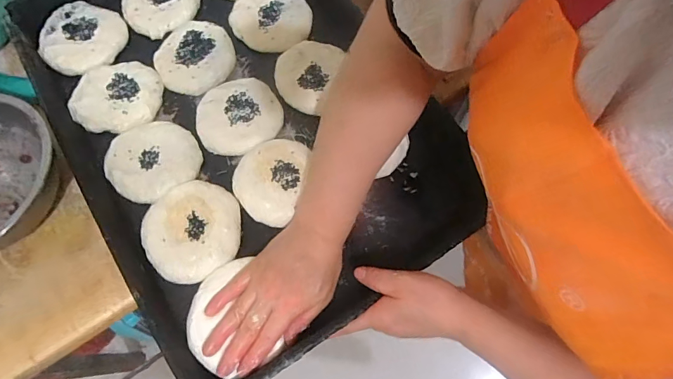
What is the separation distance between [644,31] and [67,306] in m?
0.541

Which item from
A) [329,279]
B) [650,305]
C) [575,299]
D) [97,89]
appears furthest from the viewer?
[97,89]

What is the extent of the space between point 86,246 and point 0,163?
16.9 centimetres

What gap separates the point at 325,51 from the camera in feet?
1.799

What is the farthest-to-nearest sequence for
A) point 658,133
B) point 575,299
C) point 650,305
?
point 575,299 → point 650,305 → point 658,133

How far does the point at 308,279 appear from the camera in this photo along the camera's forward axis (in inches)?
16.04

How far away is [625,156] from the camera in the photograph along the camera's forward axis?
0.647 feet

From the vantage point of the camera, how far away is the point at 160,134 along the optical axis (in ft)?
1.649

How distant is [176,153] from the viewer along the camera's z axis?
49.7 centimetres

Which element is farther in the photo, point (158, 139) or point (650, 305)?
point (158, 139)

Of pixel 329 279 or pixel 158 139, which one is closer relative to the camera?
pixel 329 279

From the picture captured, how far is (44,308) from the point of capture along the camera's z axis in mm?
440

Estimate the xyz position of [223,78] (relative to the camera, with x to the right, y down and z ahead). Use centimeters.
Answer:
(-15.4, -15.1, 54.7)

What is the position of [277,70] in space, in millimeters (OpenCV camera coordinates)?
(-78, -157, 532)

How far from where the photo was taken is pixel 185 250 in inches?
17.51

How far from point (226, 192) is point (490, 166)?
12.25 inches

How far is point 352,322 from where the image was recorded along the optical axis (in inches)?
15.81

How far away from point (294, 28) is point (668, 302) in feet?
1.665

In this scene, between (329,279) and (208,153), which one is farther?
(208,153)

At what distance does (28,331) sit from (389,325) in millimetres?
384

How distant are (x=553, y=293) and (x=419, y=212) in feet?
0.696

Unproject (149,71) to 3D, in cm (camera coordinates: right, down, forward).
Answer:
(-24.9, -15.6, 53.4)

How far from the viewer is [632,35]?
179 mm
